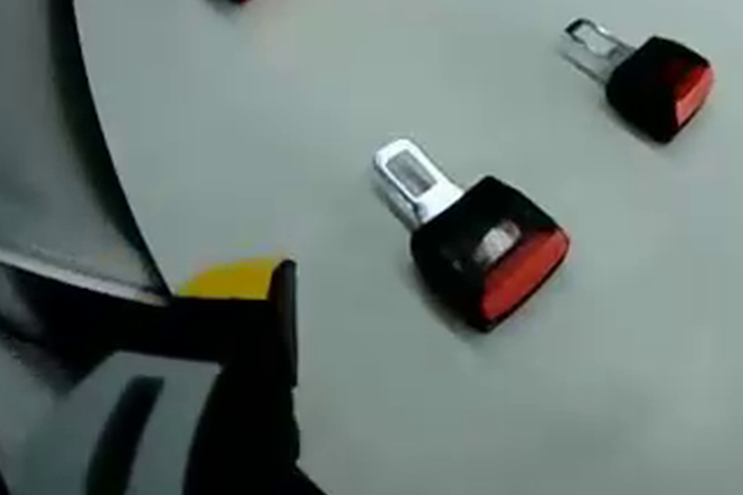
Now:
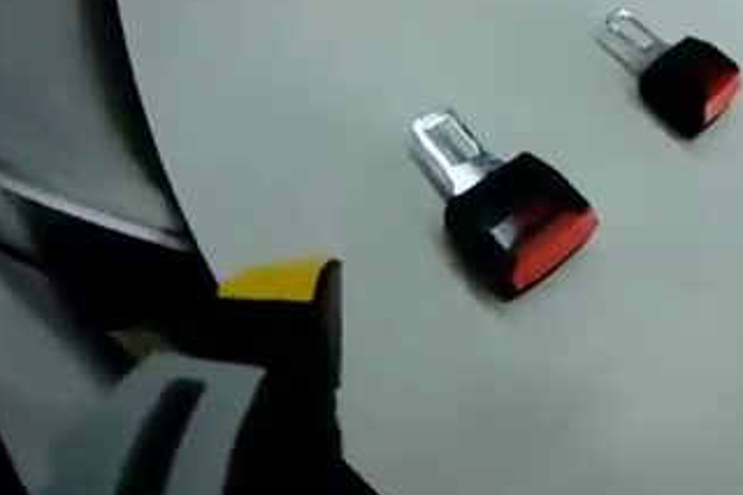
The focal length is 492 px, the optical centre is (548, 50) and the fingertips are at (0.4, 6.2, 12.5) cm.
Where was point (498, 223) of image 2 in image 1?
[465, 251]
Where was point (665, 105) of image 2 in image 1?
[634, 110]
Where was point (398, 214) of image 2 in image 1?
[365, 249]
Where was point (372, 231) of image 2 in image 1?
[339, 266]
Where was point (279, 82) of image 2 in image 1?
[241, 127]
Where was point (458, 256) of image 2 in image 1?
[428, 289]
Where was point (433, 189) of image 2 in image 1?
[397, 221]
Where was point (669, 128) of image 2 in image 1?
[641, 134]
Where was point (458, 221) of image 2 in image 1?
[425, 253]
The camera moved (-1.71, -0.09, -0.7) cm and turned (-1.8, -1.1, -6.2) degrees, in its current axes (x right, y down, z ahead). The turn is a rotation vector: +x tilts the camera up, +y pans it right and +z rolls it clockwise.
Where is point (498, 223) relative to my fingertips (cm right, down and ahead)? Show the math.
Same point in image 1: (465, 251)
Lens distortion: too large to triangulate
Depth ≈ 17.7 cm
Right of the camera ≈ -1.9 cm
Down from the camera ≈ 6.5 cm
From the fingertips = (right, down, depth) − fingertips = (-1.9, 6.5, 17.7) − (0.4, 6.2, 12.5) = (-2.3, 0.3, 5.2) cm
Would closing now pinch that exact spot? no
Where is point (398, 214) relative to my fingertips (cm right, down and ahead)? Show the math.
Same point in image 1: (365, 249)
Lens distortion: too large to triangulate
Depth ≈ 19.4 cm
Right of the camera ≈ -6.4 cm
Down from the camera ≈ 7.0 cm
From the fingertips = (right, down, depth) − fingertips = (-6.4, 7.0, 19.4) − (0.4, 6.2, 12.5) = (-6.8, 0.8, 6.9) cm
Would closing now pinch that exact spot? no
